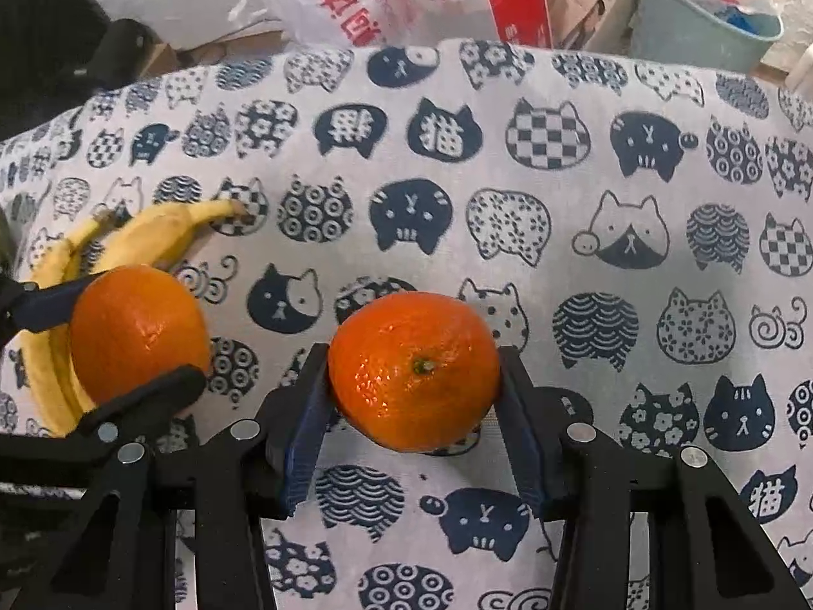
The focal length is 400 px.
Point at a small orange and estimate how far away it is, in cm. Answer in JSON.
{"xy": [413, 362], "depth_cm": 9.1}
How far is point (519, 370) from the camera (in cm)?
10.1
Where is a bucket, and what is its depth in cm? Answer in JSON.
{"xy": [674, 30], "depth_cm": 39.2}
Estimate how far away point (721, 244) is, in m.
0.154
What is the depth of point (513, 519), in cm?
13.7
